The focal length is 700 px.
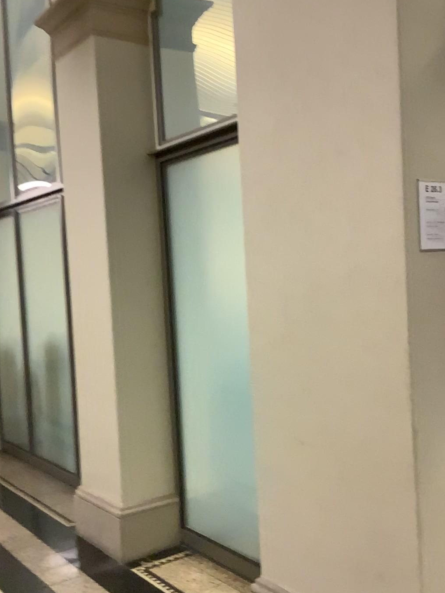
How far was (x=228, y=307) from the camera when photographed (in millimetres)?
3508

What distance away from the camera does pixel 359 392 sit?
7.46 ft

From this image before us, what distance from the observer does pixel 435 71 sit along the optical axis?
7.08 ft

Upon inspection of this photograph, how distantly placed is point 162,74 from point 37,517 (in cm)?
282

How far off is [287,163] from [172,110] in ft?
5.53

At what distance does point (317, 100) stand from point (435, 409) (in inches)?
42.6

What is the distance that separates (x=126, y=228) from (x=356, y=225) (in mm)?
1874

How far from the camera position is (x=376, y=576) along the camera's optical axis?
2.24 metres

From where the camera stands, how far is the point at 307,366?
2.48 m

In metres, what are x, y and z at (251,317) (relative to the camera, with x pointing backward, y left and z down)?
(-2.70, -0.11, 0.08)

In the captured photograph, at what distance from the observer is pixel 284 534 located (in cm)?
264

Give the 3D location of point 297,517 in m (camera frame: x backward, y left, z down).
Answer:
(-2.57, -0.28, 0.82)

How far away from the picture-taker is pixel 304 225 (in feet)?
8.02

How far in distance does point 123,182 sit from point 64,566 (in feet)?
6.80

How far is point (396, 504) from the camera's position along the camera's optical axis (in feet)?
7.12

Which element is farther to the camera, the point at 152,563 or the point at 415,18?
the point at 152,563

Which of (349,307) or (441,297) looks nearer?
(441,297)

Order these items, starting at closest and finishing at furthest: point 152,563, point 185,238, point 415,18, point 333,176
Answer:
point 415,18
point 333,176
point 152,563
point 185,238

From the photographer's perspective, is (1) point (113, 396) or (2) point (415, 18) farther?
(1) point (113, 396)

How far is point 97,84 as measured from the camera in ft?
12.7

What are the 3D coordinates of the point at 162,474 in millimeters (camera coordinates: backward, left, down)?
(-3906, 334, 999)

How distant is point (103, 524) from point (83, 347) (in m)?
1.00

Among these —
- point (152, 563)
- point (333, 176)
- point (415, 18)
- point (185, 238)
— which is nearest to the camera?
point (415, 18)
